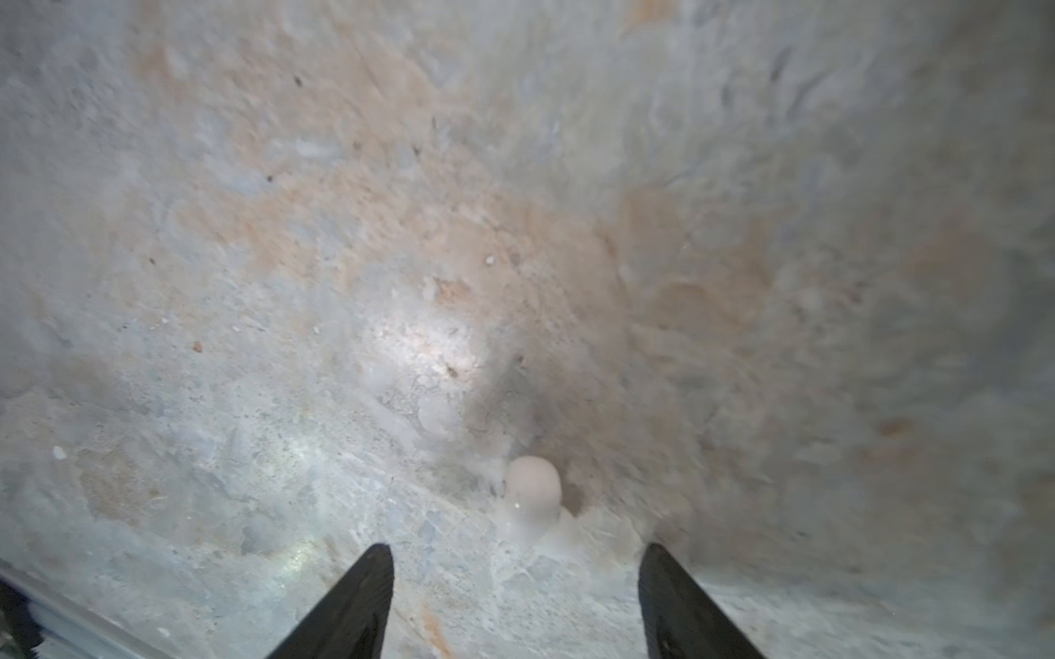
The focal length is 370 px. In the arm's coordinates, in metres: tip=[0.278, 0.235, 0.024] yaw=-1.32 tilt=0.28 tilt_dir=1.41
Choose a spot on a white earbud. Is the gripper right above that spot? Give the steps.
White earbud: at (532, 485)
Going straight down, the gripper lands at: (523, 526)
Error right in the picture ≈ 0.003 m
Error up in the picture ≈ 0.015 m
Picture right, in the arm's axes = (cos(yaw), sin(yaw)) = (cos(-1.32), sin(-1.32)) = (0.248, -0.969)
Picture up, in the arm's axes = (-sin(yaw), cos(yaw)) = (0.969, 0.248)
Move = error right × picture right + error up × picture up = 0.003 × (0.248, -0.969) + 0.015 × (0.969, 0.248) = (0.015, 0.001) m
New position = tip + move = (0.278, 0.235) + (0.015, 0.001) = (0.293, 0.236) m
Length of the move = √(0.015² + 0.001²) = 0.015 m
Lined up (within 0.02 m)? 0.015 < 0.02, so yes
